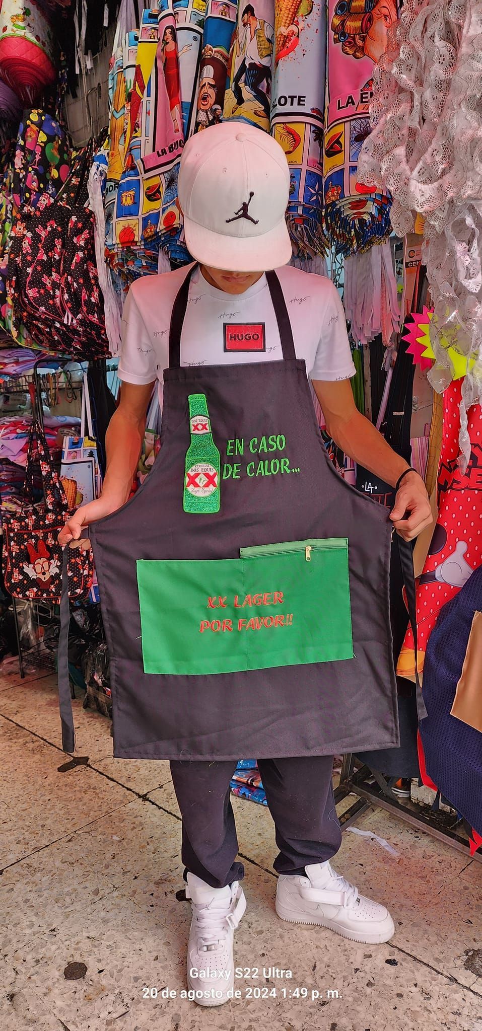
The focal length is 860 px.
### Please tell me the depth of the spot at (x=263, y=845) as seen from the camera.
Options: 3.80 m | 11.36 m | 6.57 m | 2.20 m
2.20 m

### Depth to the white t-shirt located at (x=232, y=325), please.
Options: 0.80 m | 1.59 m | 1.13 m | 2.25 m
1.59 m

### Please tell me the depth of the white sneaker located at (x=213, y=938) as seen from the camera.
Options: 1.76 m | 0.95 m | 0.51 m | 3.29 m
1.76 m

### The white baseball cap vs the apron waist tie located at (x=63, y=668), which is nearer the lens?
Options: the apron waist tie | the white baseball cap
the white baseball cap

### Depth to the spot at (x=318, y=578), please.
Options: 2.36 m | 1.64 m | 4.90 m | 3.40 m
1.64 m

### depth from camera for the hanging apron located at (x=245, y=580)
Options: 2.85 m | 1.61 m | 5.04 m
1.61 m

